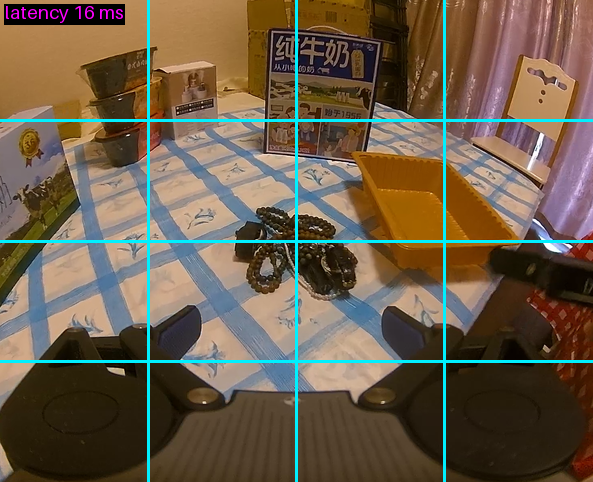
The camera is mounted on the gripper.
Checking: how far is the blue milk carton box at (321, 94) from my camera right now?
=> around 0.566 m
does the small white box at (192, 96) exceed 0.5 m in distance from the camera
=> yes
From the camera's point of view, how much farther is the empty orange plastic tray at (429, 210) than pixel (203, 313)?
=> around 0.195 m
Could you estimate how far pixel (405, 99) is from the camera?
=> around 1.828 m
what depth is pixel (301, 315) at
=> around 0.332 m
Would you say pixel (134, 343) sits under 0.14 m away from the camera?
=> yes
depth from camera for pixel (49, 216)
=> around 0.381 m
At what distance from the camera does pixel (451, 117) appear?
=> around 1.634 m
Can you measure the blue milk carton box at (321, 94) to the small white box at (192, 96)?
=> around 0.342 m
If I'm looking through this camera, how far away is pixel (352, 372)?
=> around 0.279 m
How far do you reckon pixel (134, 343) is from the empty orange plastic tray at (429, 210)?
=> around 0.537 m
